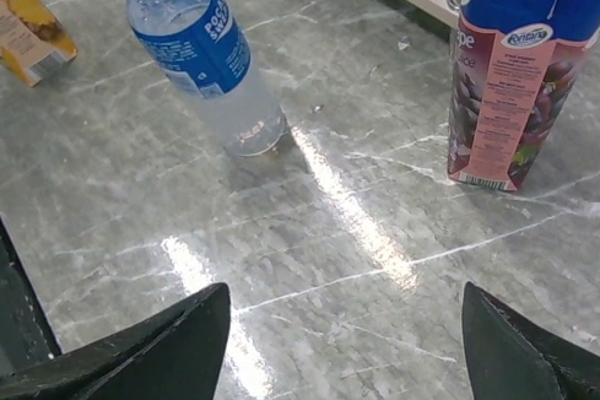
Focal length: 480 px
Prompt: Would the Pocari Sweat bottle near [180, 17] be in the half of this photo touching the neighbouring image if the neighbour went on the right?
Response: no

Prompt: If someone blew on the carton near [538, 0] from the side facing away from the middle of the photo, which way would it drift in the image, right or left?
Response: left

